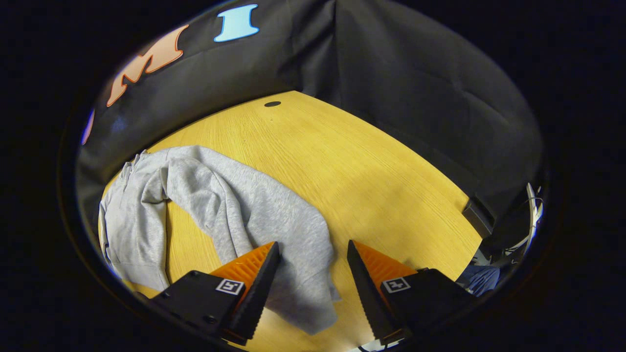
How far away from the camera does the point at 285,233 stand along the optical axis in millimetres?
150

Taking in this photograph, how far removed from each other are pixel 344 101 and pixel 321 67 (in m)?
0.231

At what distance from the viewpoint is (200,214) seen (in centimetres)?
15.2

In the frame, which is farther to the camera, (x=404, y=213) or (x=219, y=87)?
(x=219, y=87)

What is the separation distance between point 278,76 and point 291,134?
418mm

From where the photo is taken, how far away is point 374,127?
0.295 metres

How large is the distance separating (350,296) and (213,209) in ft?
0.597

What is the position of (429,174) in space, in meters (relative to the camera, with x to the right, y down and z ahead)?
(0.183, -0.010, 0.201)

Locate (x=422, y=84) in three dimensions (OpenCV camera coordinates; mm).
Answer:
(391, -391, 359)

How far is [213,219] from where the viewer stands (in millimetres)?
150

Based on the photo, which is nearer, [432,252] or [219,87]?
[432,252]

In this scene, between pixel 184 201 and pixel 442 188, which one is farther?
pixel 442 188

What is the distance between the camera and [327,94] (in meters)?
0.637

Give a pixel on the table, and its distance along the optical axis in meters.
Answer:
(342, 161), 0.228 meters

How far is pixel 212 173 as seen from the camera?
0.639 ft

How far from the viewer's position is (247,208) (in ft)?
0.561

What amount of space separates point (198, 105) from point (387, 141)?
617mm

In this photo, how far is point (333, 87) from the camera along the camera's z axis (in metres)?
0.619
